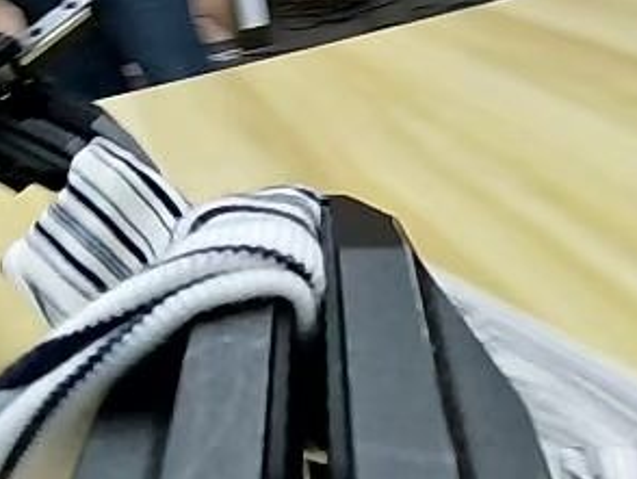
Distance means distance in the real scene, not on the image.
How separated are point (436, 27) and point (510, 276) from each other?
520mm

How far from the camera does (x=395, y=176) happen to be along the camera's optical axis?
52.2cm

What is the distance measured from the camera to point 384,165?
53.7cm

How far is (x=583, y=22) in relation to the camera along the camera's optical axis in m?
0.794

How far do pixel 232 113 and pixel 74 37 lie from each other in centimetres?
33.7

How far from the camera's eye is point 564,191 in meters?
0.480

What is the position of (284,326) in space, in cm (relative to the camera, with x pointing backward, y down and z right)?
(-6.8, 0.9, -0.3)

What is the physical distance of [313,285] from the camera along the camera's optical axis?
2.81 inches

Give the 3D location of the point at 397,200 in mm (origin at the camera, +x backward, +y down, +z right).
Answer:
(-490, -30, 59)

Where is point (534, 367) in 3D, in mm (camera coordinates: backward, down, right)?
(-345, 65, 110)

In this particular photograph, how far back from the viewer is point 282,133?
0.608 m

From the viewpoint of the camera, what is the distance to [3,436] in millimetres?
68

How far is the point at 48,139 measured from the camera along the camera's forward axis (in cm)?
30.0

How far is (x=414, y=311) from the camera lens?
6.8 cm

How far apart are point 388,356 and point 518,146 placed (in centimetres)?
51.5
